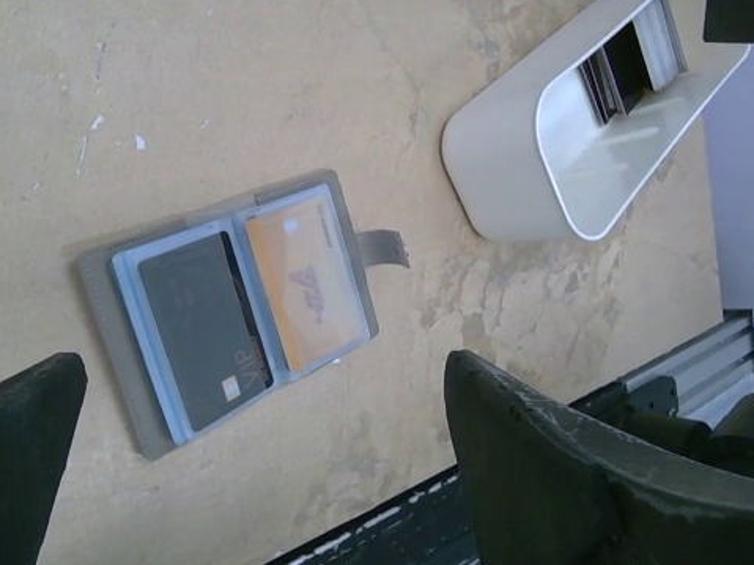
In which lateral direction, left or right, does the dark card at pixel 195,291 sit relative to the gripper? Tell me briefly.
Left for the dark card at pixel 195,291.
From the tips of the fingers, how far is it to the orange-gold card at pixel 296,244? Tell me briefly.
The orange-gold card at pixel 296,244 is 18.7 centimeters away.
What is the remaining forward travel for the fingers to reach the dark card at pixel 195,291? Tell me briefly.
10.7 centimeters in the pointing direction.
